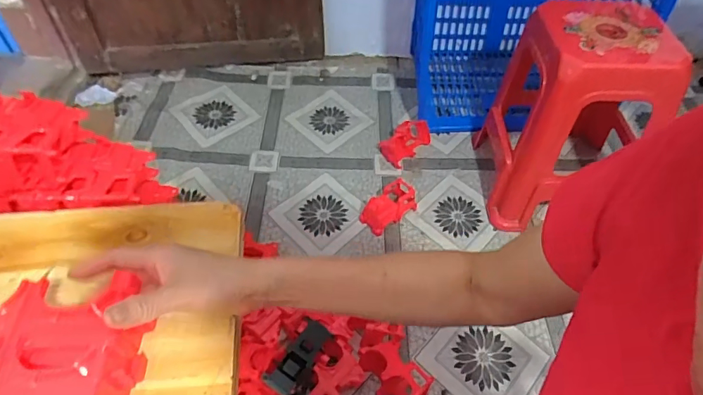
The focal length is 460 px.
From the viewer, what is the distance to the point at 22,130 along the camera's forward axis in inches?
25.13

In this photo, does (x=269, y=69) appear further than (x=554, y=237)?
Yes

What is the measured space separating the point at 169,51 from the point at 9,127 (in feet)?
3.426

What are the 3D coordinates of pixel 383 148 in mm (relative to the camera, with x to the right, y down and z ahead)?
(99, -146, 1376)

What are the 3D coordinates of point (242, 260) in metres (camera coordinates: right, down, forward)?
(-0.096, 0.056, 0.420)

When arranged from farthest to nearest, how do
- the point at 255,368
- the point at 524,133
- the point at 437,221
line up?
1. the point at 437,221
2. the point at 524,133
3. the point at 255,368

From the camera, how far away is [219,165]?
139.2cm

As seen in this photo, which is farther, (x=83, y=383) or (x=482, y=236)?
(x=482, y=236)

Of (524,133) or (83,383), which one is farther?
(524,133)

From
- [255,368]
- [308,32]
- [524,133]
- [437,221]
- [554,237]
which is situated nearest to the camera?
[554,237]

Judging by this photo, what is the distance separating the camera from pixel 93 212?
54.3 cm

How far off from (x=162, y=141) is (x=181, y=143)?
5.1 centimetres

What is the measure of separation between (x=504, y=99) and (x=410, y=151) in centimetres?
31.9

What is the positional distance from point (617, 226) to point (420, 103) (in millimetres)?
1403

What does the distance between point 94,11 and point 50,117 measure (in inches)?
38.60

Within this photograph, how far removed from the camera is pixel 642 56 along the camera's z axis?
0.970 meters

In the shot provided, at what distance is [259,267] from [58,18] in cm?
146.8

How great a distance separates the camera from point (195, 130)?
4.851ft

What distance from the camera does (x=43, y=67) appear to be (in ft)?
5.393

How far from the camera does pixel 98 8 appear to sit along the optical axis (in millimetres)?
1462

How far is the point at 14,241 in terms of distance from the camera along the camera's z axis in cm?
51.7

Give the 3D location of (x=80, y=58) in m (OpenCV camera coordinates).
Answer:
(-0.866, -0.448, 1.578)

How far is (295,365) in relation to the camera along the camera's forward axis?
2.924ft
